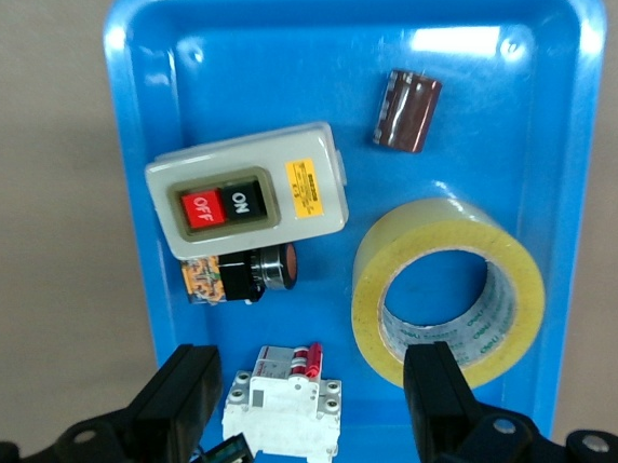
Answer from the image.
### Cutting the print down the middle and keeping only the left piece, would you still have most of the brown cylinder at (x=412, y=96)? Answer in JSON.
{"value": "no"}

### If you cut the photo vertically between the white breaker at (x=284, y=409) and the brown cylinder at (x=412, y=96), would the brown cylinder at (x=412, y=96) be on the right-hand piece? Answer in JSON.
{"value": "yes"}

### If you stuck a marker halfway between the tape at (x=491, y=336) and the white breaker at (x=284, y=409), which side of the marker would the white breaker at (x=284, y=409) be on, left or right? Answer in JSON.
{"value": "left"}

